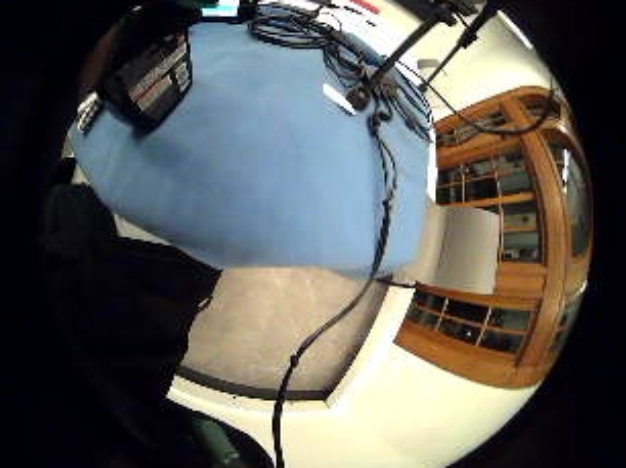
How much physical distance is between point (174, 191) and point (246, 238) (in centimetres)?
8.1

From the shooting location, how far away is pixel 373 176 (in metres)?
0.191

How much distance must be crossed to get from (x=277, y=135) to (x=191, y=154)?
0.289 ft

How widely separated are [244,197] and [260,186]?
0.018 meters

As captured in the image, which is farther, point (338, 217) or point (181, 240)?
point (338, 217)

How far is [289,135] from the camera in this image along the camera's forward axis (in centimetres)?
14.7

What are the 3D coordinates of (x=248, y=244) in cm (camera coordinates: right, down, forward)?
(-5.7, 1.0, 13.5)

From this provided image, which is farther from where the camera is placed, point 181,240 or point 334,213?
point 334,213

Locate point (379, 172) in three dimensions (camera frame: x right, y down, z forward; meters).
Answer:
(0.091, -0.082, 0.195)

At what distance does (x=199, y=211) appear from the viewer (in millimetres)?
119

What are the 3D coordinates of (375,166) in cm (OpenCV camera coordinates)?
(8.5, -9.0, 19.3)

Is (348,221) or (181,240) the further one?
(348,221)

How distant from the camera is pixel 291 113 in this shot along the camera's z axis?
14.7 centimetres

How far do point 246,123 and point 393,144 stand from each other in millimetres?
230

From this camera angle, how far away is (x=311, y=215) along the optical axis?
0.514ft

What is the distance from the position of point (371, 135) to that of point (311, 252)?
0.602 feet

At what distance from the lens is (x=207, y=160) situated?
119 millimetres

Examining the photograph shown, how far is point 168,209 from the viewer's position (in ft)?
0.353

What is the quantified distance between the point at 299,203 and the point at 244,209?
53 mm

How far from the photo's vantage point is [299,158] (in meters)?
0.153

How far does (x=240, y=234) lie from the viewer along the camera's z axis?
13.2 cm
